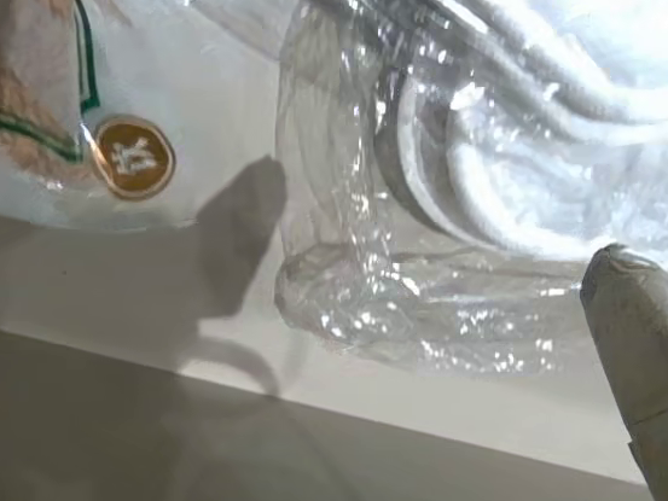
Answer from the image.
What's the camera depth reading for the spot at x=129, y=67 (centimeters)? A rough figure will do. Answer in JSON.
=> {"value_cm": 20}
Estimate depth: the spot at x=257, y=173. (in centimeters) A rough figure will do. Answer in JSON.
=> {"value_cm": 23}
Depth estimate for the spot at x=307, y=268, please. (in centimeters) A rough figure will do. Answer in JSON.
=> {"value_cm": 24}
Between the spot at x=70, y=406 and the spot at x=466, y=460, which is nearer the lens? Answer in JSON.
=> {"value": "spot at x=70, y=406"}
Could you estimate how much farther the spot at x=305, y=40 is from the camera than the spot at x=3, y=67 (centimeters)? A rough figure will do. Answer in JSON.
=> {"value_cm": 6}
